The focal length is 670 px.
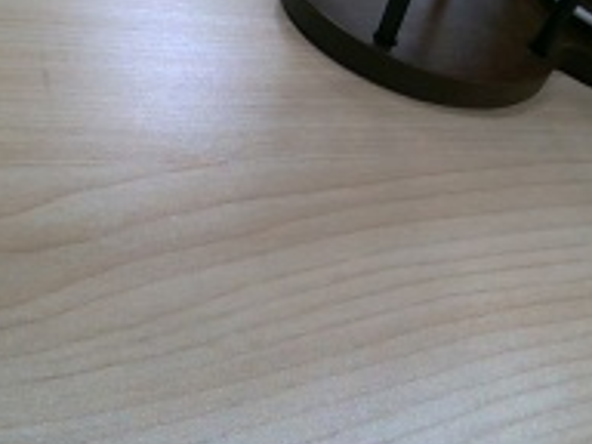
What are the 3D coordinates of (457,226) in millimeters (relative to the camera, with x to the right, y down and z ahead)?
(43, 1, 185)

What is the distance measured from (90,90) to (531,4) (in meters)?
0.19

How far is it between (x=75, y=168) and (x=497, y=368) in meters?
0.11

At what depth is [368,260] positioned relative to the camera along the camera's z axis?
166 millimetres

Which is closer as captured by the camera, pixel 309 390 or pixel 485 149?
pixel 309 390

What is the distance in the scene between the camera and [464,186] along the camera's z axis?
0.649ft

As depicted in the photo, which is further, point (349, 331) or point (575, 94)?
point (575, 94)

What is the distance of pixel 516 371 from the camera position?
0.511 feet

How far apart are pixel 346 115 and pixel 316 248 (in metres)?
0.06

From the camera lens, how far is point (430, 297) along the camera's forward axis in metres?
0.16

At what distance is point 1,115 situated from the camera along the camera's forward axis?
16.2cm

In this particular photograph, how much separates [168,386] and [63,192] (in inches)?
2.13

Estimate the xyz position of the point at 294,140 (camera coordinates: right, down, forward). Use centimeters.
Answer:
(-0.1, -2.3, 18.9)

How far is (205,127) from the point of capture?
7.14 inches

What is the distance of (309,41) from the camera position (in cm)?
22.9

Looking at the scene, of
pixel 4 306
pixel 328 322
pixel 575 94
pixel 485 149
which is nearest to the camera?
pixel 4 306

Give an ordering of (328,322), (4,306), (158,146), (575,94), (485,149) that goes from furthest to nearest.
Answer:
(575,94), (485,149), (158,146), (328,322), (4,306)

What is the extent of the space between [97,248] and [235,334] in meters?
0.04

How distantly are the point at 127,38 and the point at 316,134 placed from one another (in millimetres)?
65

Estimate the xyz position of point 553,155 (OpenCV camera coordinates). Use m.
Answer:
(0.083, -0.022, 0.223)

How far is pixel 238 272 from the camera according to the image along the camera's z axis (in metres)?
0.15

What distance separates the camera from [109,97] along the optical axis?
17.9cm

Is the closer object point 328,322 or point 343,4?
point 328,322
